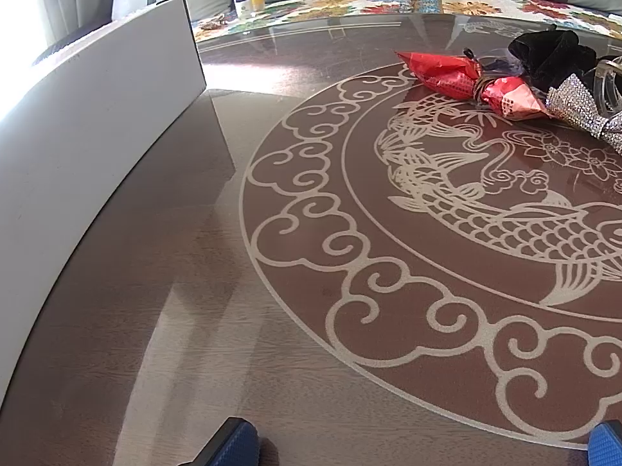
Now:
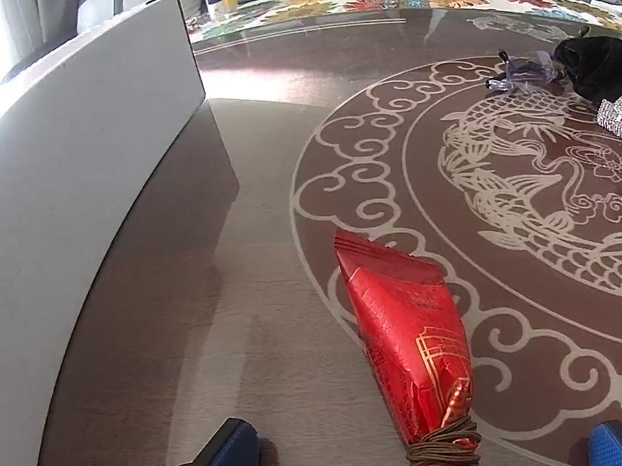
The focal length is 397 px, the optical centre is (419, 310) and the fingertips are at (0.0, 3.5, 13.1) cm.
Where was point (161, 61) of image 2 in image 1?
[163, 57]
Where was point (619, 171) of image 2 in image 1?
[554, 152]
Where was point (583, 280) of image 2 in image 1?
[476, 239]
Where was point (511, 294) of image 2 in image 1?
[401, 246]
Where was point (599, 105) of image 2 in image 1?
[546, 93]
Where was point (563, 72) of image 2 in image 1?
[523, 66]
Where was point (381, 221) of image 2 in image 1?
[309, 187]
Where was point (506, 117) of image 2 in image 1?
[455, 106]
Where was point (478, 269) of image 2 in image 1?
[377, 225]
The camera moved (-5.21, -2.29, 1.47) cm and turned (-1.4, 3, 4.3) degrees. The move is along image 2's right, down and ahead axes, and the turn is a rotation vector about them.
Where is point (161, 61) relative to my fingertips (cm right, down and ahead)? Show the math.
Same point in image 1: (163, 57)
Lens distortion: too large to triangulate
Estimated depth ≈ 18.2 cm
Right of the camera ≈ -17.1 cm
Down from the camera ≈ -16.5 cm
Offset = (right, down, depth) - fingertips = (-17.1, -16.5, 18.2) - (0.0, 3.5, 13.1) = (-17.1, -20.0, 5.1) cm
Between the fingers? no
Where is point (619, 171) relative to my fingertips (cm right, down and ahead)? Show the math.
Same point in image 1: (554, 152)
Lens distortion: too large to triangulate
Estimated depth ≈ 19.0 cm
Right of the camera ≈ 11.1 cm
Down from the camera ≈ -7.7 cm
Offset = (right, down, depth) - fingertips = (11.1, -7.7, 19.0) - (0.0, 3.5, 13.1) = (11.1, -11.2, 5.9) cm
Between the fingers? no
